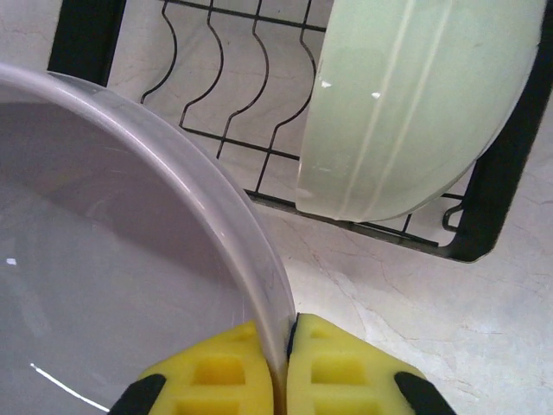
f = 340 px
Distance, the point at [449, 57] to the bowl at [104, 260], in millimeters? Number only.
147
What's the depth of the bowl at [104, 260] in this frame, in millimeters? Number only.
144
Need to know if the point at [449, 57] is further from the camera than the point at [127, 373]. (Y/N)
N.
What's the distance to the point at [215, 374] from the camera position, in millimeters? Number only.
71
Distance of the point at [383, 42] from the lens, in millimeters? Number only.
95
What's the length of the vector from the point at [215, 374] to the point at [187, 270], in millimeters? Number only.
68
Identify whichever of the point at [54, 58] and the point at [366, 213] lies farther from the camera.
point at [54, 58]
